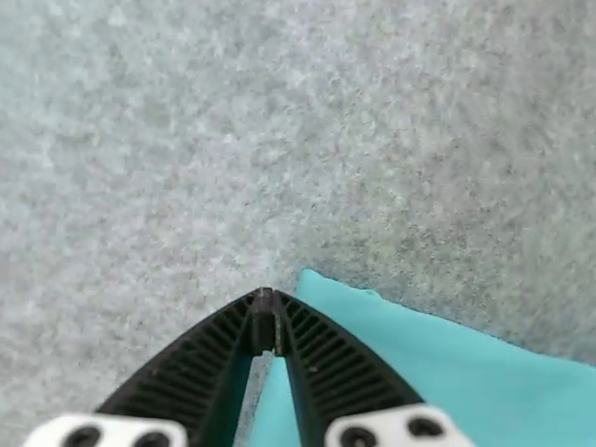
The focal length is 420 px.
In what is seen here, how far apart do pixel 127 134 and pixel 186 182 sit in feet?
0.074

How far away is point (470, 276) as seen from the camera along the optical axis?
0.497 ft

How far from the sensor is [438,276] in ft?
0.494

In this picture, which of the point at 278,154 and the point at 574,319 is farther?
the point at 574,319

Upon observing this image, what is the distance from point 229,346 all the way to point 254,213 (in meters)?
0.051

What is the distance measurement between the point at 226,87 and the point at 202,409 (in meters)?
0.090

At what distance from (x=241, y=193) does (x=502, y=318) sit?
4.14 inches

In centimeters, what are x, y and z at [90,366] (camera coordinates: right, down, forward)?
(-6.9, 5.1, 14.9)

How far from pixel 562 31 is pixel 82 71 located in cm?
14.7

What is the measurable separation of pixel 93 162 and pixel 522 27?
13.8cm

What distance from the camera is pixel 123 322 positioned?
14.5 centimetres

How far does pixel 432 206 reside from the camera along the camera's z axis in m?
0.144

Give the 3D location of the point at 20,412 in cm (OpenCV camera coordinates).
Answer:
(-9.5, 6.8, 15.1)

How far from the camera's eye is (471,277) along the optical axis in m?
0.152

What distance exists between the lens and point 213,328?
0.103m

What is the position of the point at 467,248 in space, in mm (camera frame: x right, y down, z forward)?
(63, 10, 149)

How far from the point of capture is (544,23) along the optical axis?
13.1 centimetres

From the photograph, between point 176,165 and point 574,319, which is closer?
point 176,165

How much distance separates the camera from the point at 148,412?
0.259 ft

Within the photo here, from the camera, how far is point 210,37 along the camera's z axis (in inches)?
4.90
